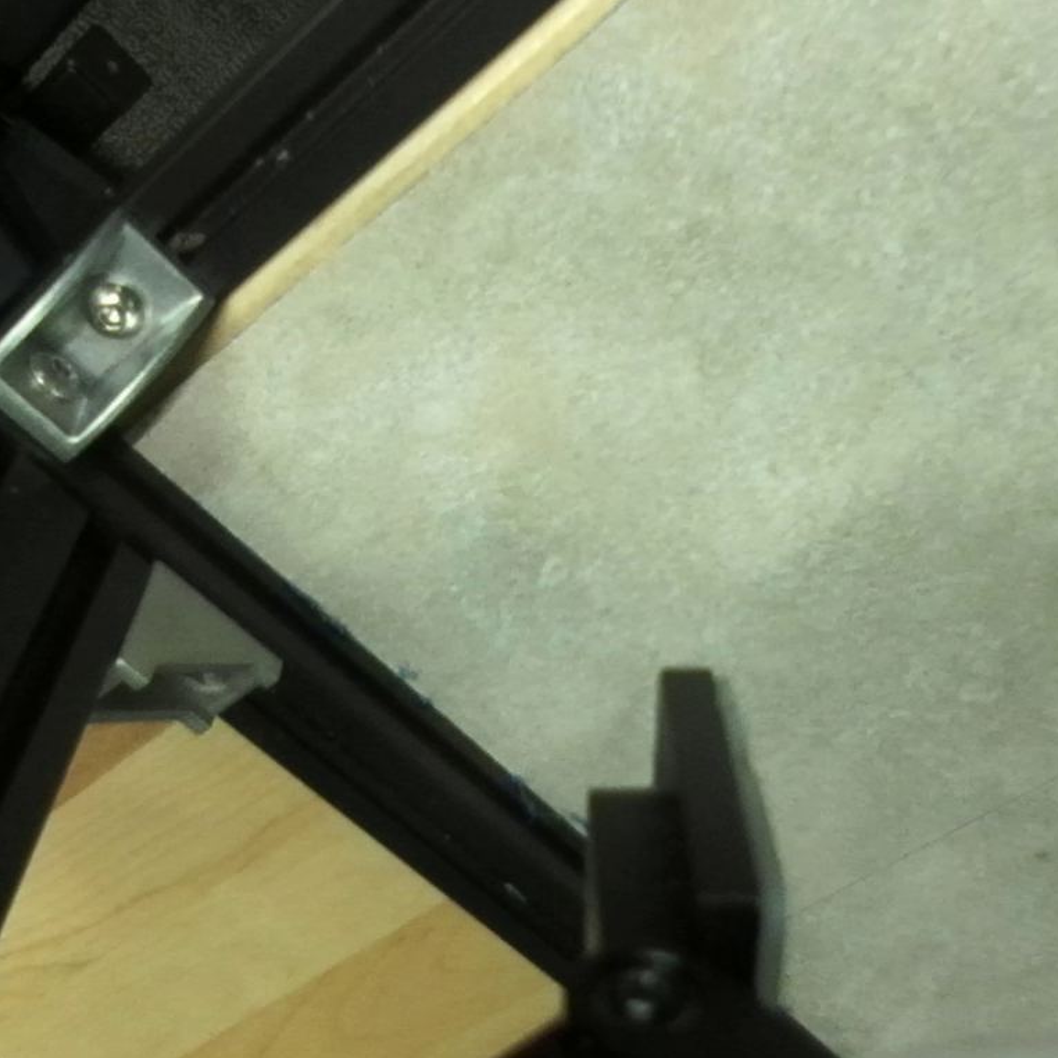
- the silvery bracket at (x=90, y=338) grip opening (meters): 0.020
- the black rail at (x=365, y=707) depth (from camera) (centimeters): 26.7
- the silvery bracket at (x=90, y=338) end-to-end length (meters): 0.034
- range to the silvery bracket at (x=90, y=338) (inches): 9.0
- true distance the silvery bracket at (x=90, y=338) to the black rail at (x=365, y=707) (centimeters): 7.9
